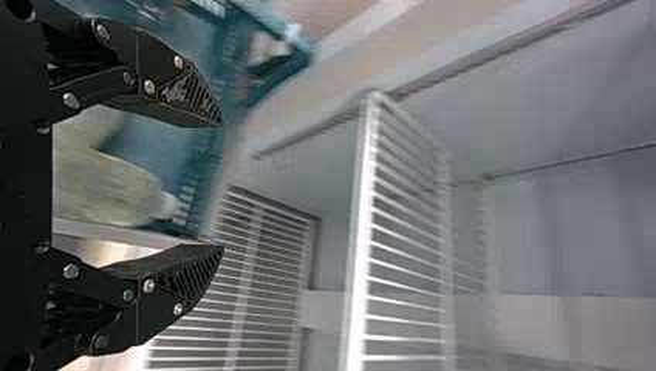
### How much depth separates the spot at (545,37) from the spot at (563,135)?
Approx. 0.137 meters.

### Under 0.2 meters from the camera, the spot at (594,299)? Answer yes or no.
No.

### ok so the spot at (536,119) and the spot at (489,306), which one is further away from the camera in this shot
The spot at (489,306).

